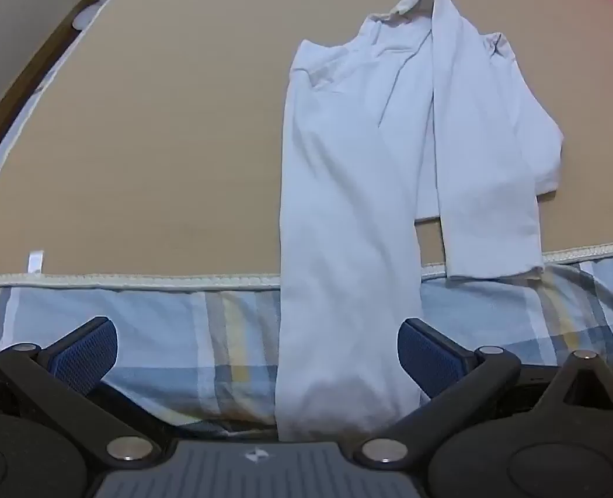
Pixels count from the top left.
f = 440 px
Q: depth from camera for the point at x=216, y=368
a: 37.8 cm b: 18.9 cm
A: a
Q: depth of the point at x=248, y=413
a: 126.8 cm b: 19.1 cm c: 36.0 cm d: 67.5 cm
A: c
Q: How far apart, point to point, are the point at x=520, y=304 and the point at x=596, y=70?
a: 108.5 cm b: 52.7 cm c: 25.6 cm d: 12.5 cm
A: b
Q: Which is closer: the point at x=520, y=304, the point at x=156, y=60?
a: the point at x=156, y=60 b: the point at x=520, y=304
A: b
Q: Give me the range from the camera to the point at x=596, y=70.
a: 60.7 cm b: 42.5 cm
A: a
Q: Looking at this photo, what's the depth of the point at x=364, y=278?
a: 40.6 cm b: 62.4 cm
A: a
Q: How far is the point at x=280, y=228 from me, looking through this camera?
a: 207.6 cm b: 43.6 cm c: 95.2 cm
A: b
Q: need distance the point at x=216, y=368 to the point at x=248, y=413
a: 14.9 cm b: 7.2 cm c: 10.4 cm d: 5.0 cm
A: d
